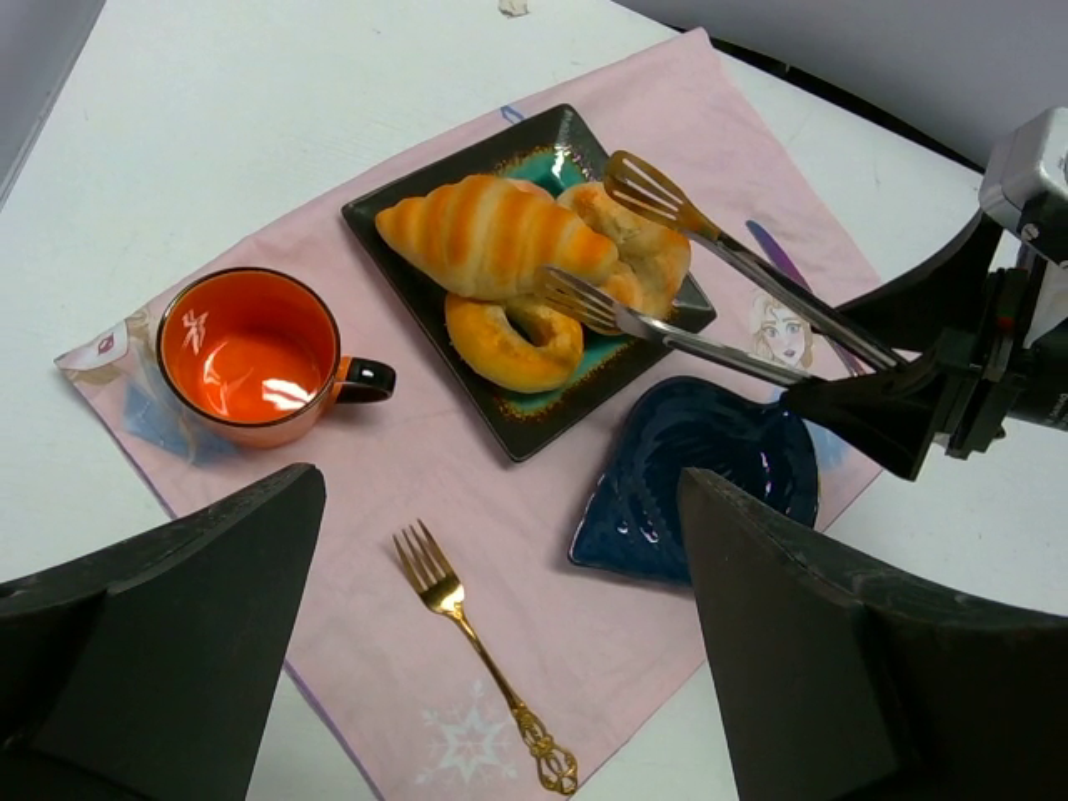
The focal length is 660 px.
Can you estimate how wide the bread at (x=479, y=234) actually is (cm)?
The bread at (x=479, y=234) has a width of 7.4 cm.

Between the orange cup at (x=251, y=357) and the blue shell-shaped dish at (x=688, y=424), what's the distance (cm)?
Straight-line distance, the orange cup at (x=251, y=357) to the blue shell-shaped dish at (x=688, y=424): 30.0 cm.

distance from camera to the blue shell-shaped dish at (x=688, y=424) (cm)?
In camera coordinates, the blue shell-shaped dish at (x=688, y=424) has a depth of 47.4 cm.

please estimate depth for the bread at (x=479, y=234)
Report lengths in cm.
Seen from the camera, the bread at (x=479, y=234) lies at a depth of 38.5 cm.

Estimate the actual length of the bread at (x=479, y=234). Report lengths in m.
The longest side of the bread at (x=479, y=234) is approximately 0.116 m.

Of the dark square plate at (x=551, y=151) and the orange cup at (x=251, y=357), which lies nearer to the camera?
Comparing the dark square plate at (x=551, y=151) and the orange cup at (x=251, y=357), the smaller distance from the camera belongs to the orange cup.

